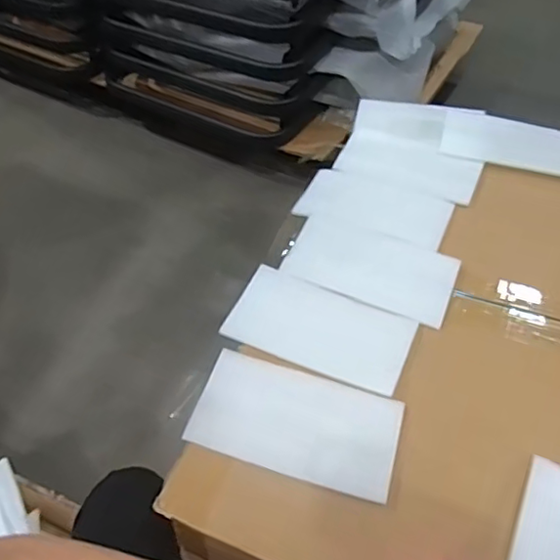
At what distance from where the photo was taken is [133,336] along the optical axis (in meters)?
1.164

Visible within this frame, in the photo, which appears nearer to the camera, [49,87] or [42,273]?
[42,273]

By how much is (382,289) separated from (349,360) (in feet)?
0.266

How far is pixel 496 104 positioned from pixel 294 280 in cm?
186.6

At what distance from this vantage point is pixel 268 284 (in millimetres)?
504

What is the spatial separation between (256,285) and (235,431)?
13.6 cm

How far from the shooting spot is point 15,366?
3.617ft

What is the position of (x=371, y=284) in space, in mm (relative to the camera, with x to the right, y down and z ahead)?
(81, 4, 515)

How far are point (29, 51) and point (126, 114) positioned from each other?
325 mm

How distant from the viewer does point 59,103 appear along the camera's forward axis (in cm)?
170.4

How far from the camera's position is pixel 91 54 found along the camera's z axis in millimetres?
1630

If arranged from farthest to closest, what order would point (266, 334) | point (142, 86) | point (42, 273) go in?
point (142, 86) > point (42, 273) > point (266, 334)

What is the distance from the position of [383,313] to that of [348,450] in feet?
0.434

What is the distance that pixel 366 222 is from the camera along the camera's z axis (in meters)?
0.566

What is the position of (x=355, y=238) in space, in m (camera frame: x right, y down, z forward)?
(0.071, -0.039, 0.550)

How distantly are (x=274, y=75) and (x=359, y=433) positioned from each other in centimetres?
120.5

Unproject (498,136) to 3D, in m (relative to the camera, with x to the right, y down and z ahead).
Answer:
(0.243, -0.160, 0.648)

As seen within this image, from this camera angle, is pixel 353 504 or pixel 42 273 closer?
pixel 353 504

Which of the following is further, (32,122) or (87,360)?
(32,122)

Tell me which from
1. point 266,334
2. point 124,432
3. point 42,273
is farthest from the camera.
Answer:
point 42,273

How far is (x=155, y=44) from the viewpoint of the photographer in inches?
63.41

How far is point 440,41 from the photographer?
1.652 meters

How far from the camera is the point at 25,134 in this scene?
1.685 m
